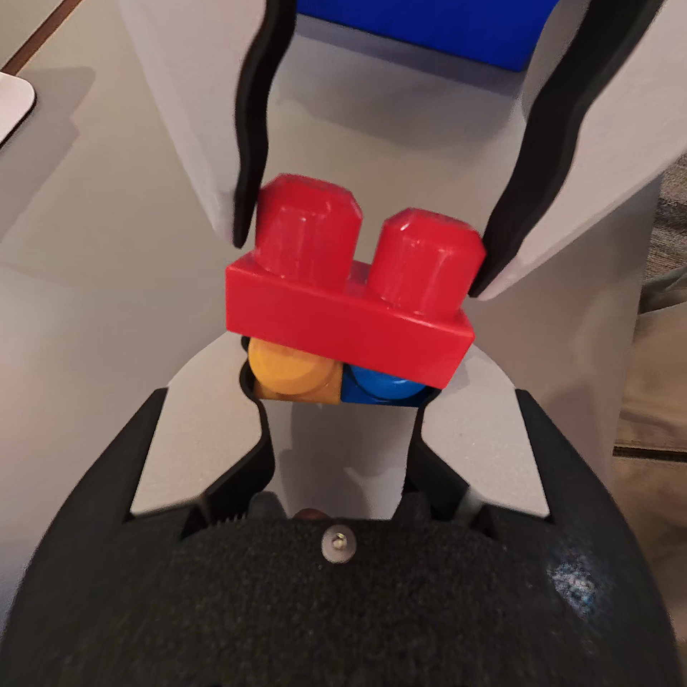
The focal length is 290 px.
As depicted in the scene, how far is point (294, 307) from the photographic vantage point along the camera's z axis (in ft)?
0.24

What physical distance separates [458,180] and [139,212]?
0.858 feet

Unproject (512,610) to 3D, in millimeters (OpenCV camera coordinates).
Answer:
(25, 39, 42)

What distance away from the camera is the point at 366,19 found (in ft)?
0.88

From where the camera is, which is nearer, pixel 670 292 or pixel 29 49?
pixel 670 292

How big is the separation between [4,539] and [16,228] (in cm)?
23.1

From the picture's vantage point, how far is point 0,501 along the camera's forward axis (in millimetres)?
184

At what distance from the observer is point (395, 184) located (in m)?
0.23

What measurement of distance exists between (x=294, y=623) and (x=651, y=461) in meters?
0.30

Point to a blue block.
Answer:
(383, 388)

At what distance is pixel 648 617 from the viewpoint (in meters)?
0.04

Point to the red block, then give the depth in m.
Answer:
[345, 297], 0.070 m

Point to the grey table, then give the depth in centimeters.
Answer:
[93,260], 22.7 centimeters

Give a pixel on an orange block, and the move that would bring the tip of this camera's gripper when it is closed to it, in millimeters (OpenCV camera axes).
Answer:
(293,375), offset (-13, 19, -60)

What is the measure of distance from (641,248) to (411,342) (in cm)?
25.2

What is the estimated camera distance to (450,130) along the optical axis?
0.803ft

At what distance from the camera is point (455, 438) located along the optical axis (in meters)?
0.07

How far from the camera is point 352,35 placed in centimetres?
27.7

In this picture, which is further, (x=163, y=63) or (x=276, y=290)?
(x=276, y=290)

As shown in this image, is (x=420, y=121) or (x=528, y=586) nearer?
(x=528, y=586)

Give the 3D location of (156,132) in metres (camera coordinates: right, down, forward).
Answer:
(-0.166, -0.188, 0.257)
